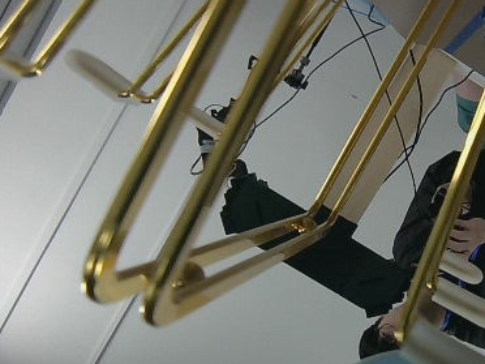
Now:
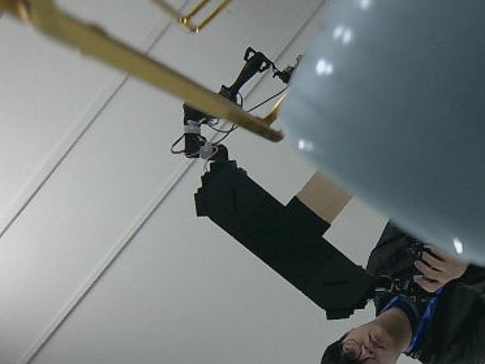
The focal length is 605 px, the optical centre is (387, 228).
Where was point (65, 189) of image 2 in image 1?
[90, 214]
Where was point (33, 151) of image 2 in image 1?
[53, 182]
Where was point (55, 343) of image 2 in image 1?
[104, 363]
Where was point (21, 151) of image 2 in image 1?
[42, 183]
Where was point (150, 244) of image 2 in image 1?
hidden
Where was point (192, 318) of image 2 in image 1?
[231, 322]
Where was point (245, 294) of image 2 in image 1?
[280, 291]
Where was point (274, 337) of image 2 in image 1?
[313, 329]
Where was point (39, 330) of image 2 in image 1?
[87, 353]
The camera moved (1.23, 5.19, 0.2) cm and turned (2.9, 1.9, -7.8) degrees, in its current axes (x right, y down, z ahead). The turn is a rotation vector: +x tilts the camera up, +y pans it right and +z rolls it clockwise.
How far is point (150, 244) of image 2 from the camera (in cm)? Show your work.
In image 1: hidden, so can't triangulate
Estimated depth: about 255.5 cm
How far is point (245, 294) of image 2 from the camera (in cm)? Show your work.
In image 1: (280, 291)
Lens distortion: small
With the camera's turn undone = (280, 291) rotated by (-2.9, -1.9, 7.8) degrees = (249, 306)
Disparity in y = 306 - 294 = 12 px
Pixels from centre = 306 - 228 = 78 px
Depth = (focal length * move down - pixels from centre * move ahead) / disparity = (605 * 5.19 - 78 * 0.2) / 12 = (3139.95 - 15.6) / 12 = 3124.35 / 12 = 260.4 cm
